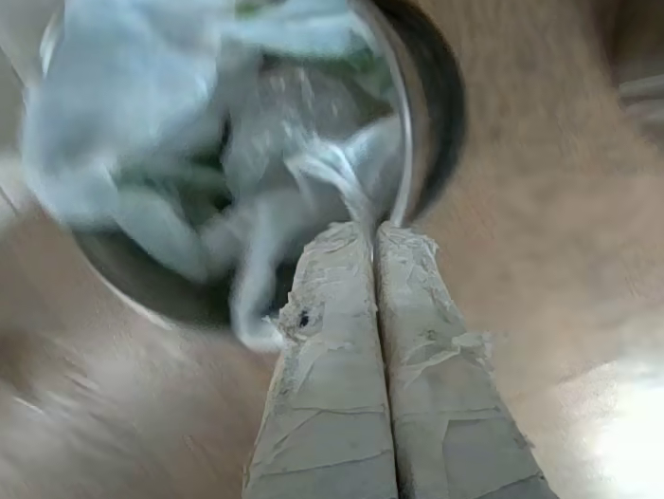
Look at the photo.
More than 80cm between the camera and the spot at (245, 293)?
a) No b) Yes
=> a) No
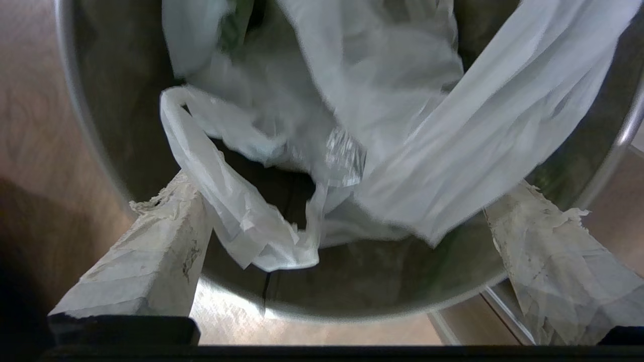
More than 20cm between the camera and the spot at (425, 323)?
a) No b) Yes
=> b) Yes
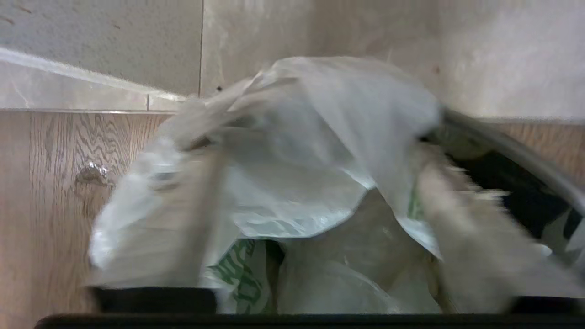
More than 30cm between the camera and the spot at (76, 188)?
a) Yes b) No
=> a) Yes
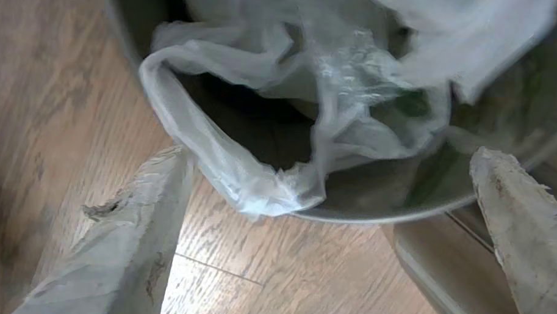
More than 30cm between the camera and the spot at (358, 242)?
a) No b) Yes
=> b) Yes
